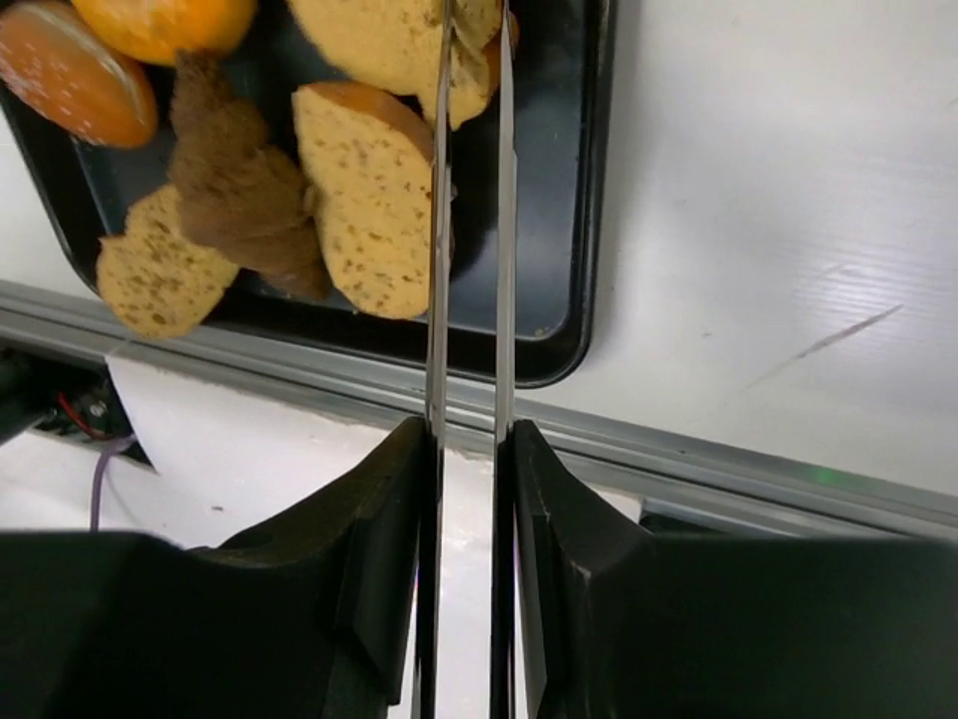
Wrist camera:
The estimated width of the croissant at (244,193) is 5.3 centimetres.
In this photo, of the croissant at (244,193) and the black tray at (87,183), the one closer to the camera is the croissant.
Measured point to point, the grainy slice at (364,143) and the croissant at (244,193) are 5.7 centimetres apart.
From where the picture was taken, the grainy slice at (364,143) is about 25.5 centimetres away.
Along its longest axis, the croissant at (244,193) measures 9.9 centimetres.
